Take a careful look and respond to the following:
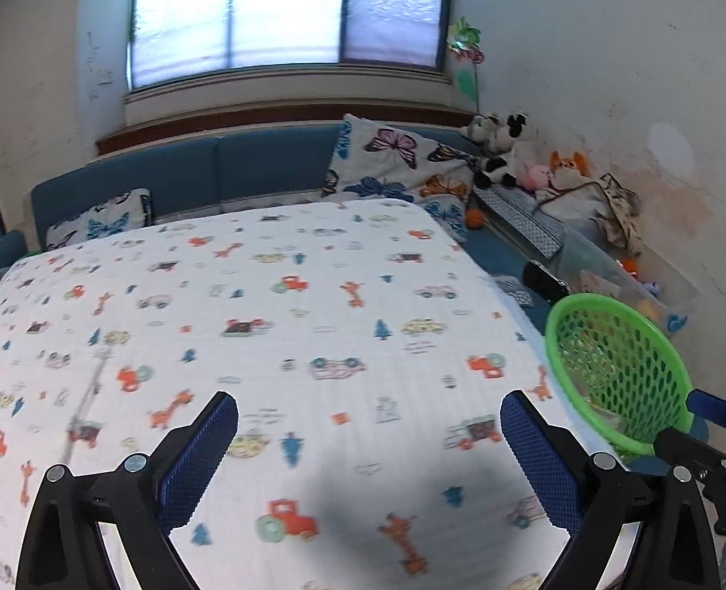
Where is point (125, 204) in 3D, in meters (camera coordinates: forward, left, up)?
(1.033, 0.958, 0.371)

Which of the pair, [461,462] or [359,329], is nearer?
[461,462]

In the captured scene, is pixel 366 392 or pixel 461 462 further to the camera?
pixel 366 392

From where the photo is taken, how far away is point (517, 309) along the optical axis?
1.297 feet

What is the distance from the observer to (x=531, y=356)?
12.77 inches

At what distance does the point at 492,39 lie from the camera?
3.966 ft

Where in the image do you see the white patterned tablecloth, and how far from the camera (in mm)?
(288,324), 353 mm

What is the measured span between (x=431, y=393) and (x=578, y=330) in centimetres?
31.3

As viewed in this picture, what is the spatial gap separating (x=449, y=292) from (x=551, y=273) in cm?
72.5

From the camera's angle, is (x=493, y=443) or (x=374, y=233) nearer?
(x=493, y=443)

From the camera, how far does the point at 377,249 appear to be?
19.36 inches

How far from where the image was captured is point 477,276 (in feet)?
1.46

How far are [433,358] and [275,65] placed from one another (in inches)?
77.03

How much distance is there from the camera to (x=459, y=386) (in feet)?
0.96

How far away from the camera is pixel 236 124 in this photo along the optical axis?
4.292 ft

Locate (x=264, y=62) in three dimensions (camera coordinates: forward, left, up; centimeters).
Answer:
(154.0, 59.2, 139.8)

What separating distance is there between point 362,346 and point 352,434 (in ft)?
0.33

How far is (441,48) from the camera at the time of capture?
5.469 ft
